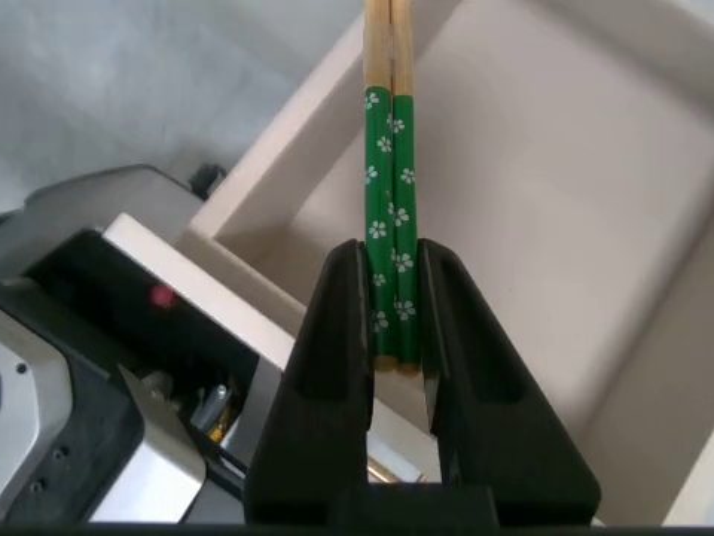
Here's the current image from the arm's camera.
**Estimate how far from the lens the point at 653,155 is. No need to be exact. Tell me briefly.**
Close to 462 millimeters.

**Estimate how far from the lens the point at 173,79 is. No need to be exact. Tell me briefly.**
Close to 852 millimeters.

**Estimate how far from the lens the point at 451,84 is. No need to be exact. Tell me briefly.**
Close to 478 millimeters.

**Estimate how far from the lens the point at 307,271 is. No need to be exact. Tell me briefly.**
Close to 443 millimeters.

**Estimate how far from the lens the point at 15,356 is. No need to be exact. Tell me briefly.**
Close to 352 millimeters.

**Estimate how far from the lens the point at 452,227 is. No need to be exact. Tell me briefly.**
Close to 465 millimeters.

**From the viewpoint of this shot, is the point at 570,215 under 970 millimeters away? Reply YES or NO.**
YES

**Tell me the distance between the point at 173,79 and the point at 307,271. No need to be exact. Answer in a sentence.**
My estimate is 599 millimeters.

